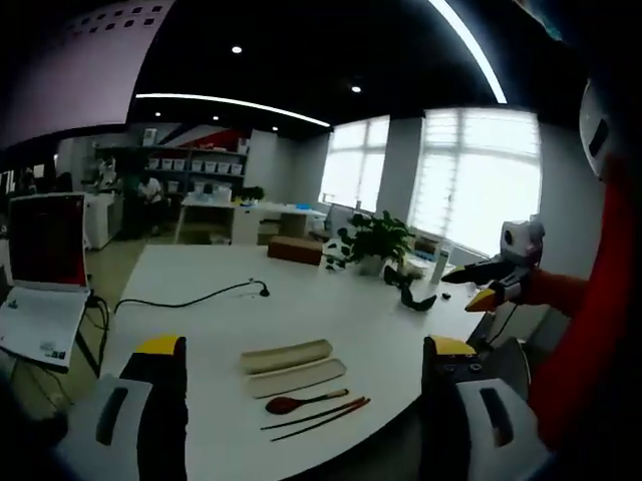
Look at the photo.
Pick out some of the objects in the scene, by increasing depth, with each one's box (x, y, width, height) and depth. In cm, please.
1. brown wooden spoon: [266, 389, 83, 26]; 32.0 cm
2. green potted plant: [326, 210, 85, 66]; 112.3 cm
3. brown box: [268, 236, 55, 30]; 116.1 cm
4. green potted plant: [233, 186, 32, 18]; 344.4 cm
5. white storage bin: [168, 181, 11, 12]; 427.8 cm
6. white storage bin: [192, 160, 12, 12]; 472.3 cm
7. white storage bin: [194, 181, 12, 14]; 475.8 cm
8. white storage bin: [217, 162, 14, 11]; 507.8 cm
9. white storage bin: [237, 138, 13, 16]; 522.9 cm

